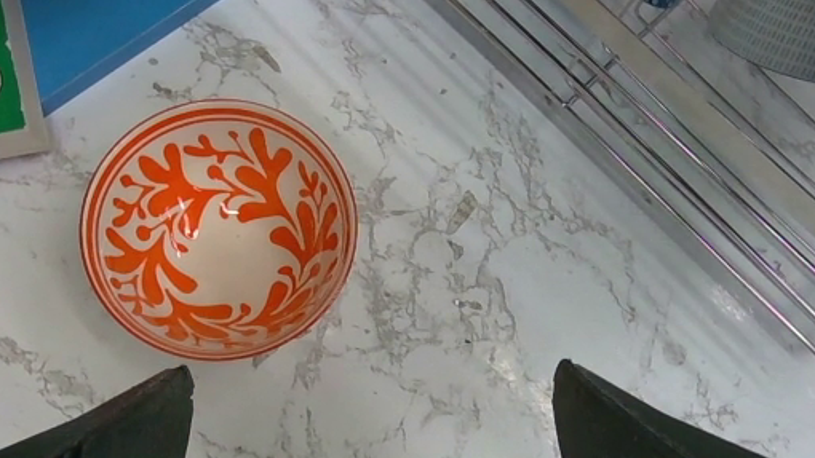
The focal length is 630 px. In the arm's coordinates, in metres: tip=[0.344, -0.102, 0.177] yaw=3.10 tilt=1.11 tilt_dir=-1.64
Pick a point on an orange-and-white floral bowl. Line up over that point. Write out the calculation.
Orange-and-white floral bowl: pixel (221, 224)
Spot straight below the gripper: (362, 415)
Gap right in the image ≈ -0.070 m
Gap up in the image ≈ 0.092 m
Image right, in the arm's axes = (cos(yaw), sin(yaw)) = (cos(3.10), sin(3.10)) = (-0.999, 0.042)
Image up, in the arm's axes = (-sin(yaw), cos(yaw)) = (-0.042, -0.999)
Move = gap right × image right + gap up × image up = -0.070 × (-0.999, 0.042) + 0.092 × (-0.042, -0.999) = (0.066, -0.095) m
Target = tip + move = (0.344, -0.102) + (0.066, -0.095) = (0.410, -0.197) m
Distance to move = √(0.066² + (-0.095)²) = 0.116 m
Already lined up (within 0.02 m)? 0.116 ≥ 0.02, so no
